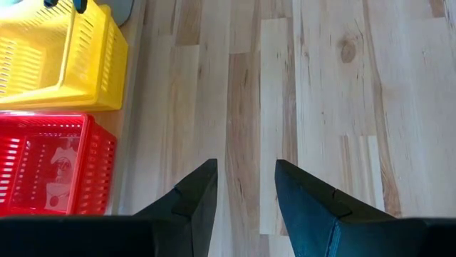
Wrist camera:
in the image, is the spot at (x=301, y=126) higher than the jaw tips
Yes

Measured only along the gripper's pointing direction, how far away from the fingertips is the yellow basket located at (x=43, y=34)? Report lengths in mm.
~253 mm

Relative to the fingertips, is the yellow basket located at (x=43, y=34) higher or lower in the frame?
Higher

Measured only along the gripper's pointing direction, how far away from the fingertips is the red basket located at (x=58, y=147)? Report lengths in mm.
~196 mm

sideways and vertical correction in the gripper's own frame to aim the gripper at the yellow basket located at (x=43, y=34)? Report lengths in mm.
Left by 275 mm; up by 73 mm

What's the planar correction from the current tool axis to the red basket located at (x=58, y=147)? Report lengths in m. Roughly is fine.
Left by 0.25 m; down by 0.08 m

